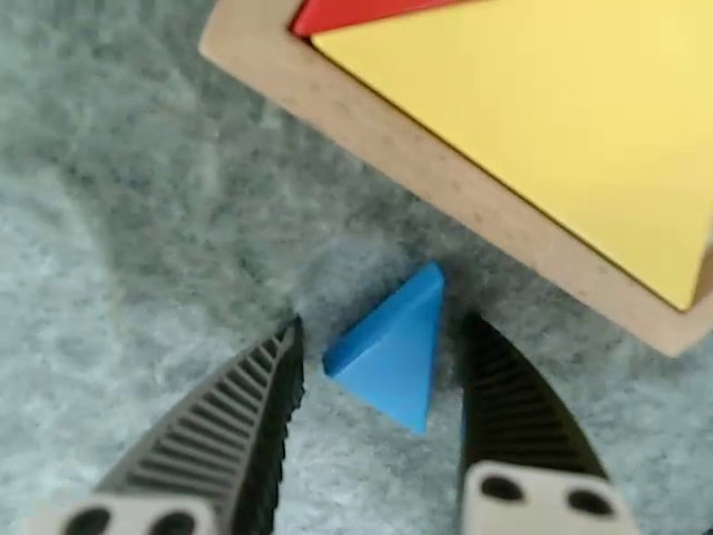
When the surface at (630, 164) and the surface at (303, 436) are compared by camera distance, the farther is the surface at (303, 436).
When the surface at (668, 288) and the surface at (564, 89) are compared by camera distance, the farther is the surface at (668, 288).
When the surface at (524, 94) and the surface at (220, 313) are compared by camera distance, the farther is the surface at (220, 313).
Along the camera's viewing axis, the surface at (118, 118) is 88 mm out.
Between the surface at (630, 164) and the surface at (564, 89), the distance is 20 mm.
